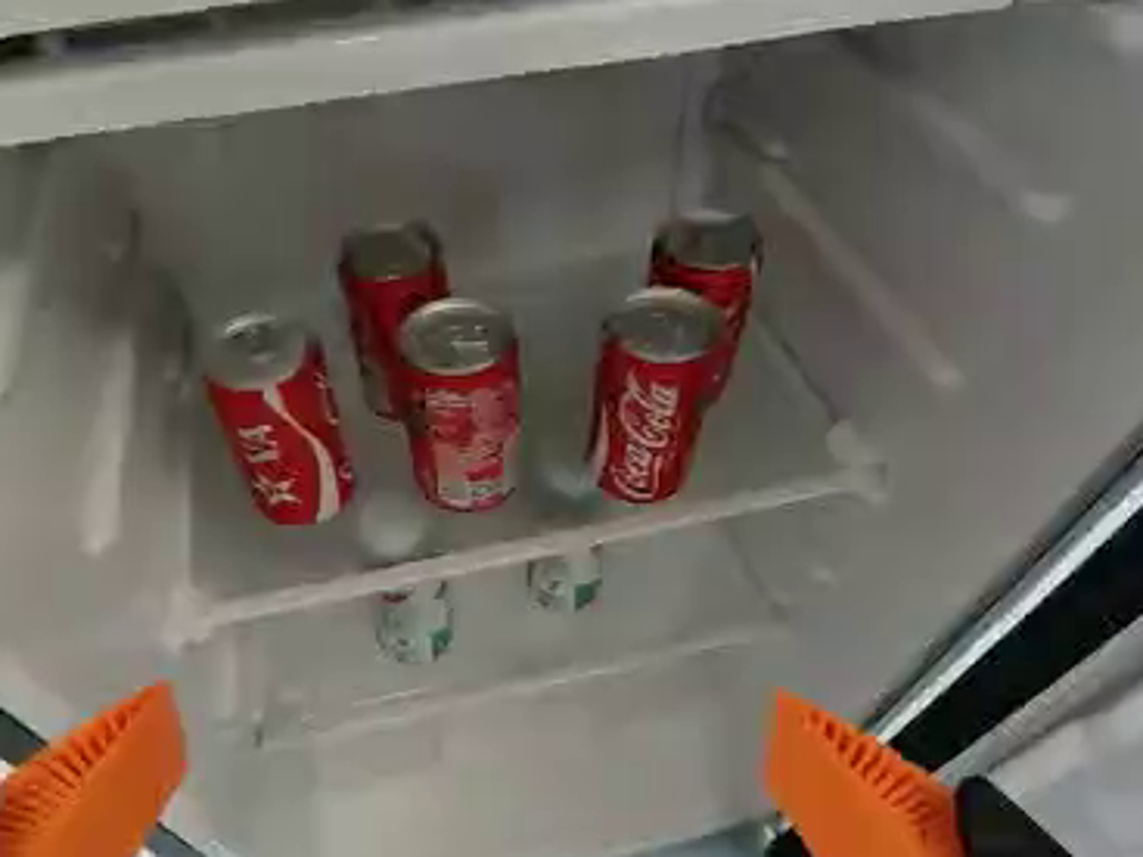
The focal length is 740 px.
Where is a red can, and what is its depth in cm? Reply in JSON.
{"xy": [262, 358], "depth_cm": 33.8}
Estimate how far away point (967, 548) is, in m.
0.367
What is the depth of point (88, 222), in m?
0.364
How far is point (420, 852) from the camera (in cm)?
64.5
